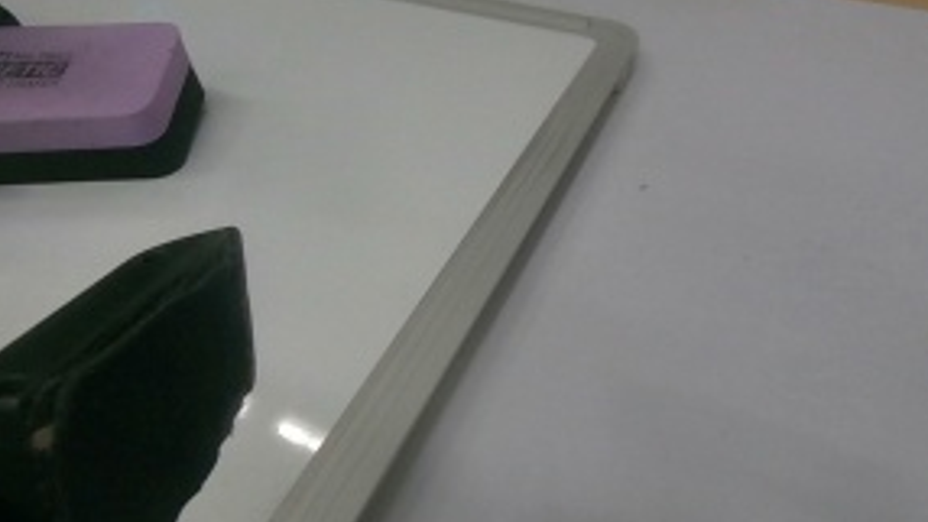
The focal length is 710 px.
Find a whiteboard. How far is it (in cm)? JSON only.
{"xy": [403, 98], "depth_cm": 27.2}
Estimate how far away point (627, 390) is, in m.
0.182
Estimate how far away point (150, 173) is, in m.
0.233
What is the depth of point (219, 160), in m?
0.242
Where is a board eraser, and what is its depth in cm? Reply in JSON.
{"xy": [66, 98], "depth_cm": 21.5}
